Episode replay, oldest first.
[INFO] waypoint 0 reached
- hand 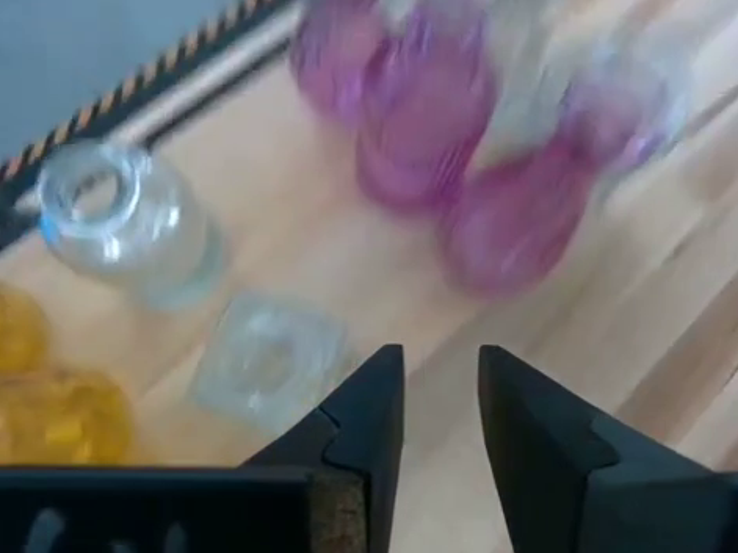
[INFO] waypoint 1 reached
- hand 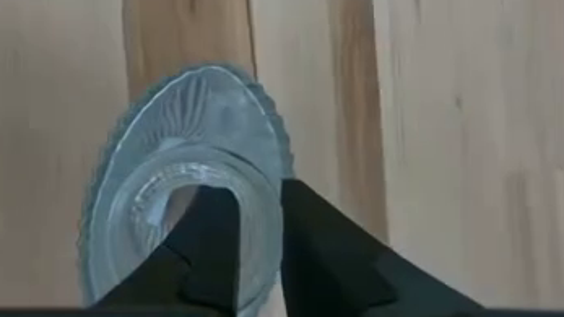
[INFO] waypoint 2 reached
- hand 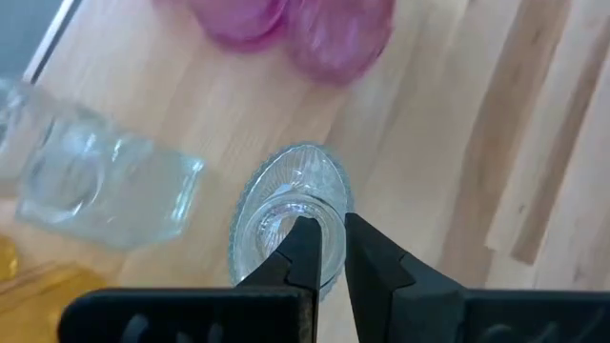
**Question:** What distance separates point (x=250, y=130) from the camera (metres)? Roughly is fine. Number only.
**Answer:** 0.21

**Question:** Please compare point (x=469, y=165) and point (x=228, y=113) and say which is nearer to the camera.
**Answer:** point (x=228, y=113)

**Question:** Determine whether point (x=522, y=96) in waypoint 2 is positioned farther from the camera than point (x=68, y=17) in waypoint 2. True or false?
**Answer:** true

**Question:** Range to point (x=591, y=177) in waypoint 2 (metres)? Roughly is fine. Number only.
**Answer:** 0.26

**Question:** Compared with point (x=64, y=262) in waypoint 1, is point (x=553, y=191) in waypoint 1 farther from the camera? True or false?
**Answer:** true

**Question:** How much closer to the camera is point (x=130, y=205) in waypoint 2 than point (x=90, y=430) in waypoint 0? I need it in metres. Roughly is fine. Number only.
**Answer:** 0.03

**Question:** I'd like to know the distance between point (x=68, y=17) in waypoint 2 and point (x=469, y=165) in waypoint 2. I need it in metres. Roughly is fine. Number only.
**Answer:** 0.33

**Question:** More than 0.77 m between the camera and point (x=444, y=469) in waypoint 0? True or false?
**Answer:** false

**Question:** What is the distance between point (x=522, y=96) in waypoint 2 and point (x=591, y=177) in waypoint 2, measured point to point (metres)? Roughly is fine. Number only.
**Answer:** 0.09

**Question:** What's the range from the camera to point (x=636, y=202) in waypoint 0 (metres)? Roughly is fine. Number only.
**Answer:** 0.36

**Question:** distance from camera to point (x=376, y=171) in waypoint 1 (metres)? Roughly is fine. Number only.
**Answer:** 0.18

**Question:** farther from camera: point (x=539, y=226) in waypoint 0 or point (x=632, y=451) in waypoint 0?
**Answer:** point (x=539, y=226) in waypoint 0

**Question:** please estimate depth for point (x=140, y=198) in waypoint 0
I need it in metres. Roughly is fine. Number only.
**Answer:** 0.20

